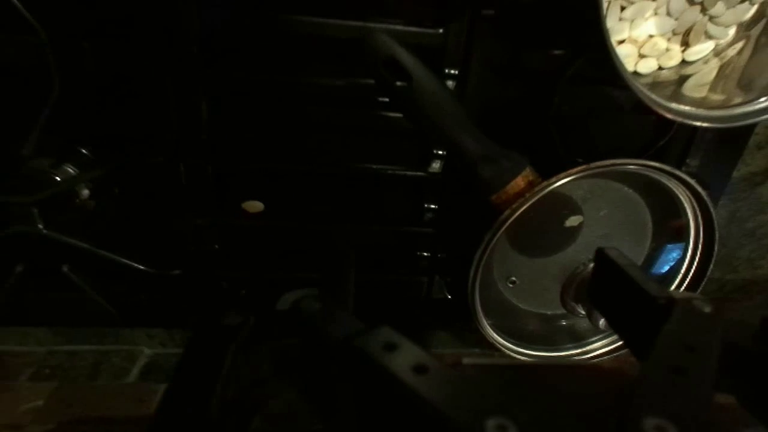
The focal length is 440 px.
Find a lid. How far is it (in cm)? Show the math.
Pixel: (614, 204)
Edge pixels: (486, 336), (685, 187)
Size in the image = sqrt((685 - 486)**2 + (336 - 187)**2) = 249 px
Actual size ~ 19.4 cm
Depth = focal length * actual size / size in the image = 440 * 19.4 / 249 = 34.3 cm
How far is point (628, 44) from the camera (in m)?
0.309
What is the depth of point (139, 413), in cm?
42.5
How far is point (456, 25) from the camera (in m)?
0.302
